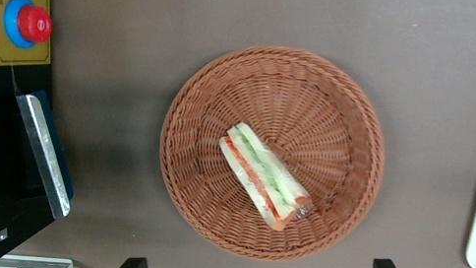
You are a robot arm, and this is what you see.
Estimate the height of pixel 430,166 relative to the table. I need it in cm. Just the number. 0.0
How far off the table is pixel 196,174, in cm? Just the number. 1.6
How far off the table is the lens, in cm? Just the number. 53.1
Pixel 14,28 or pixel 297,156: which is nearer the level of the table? pixel 297,156
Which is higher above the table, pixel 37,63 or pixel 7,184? pixel 7,184
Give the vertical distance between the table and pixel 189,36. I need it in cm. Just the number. 0.0
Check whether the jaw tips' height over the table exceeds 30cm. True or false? true
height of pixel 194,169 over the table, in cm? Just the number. 1.7
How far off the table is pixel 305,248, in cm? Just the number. 5.2
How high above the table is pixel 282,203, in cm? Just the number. 11.6
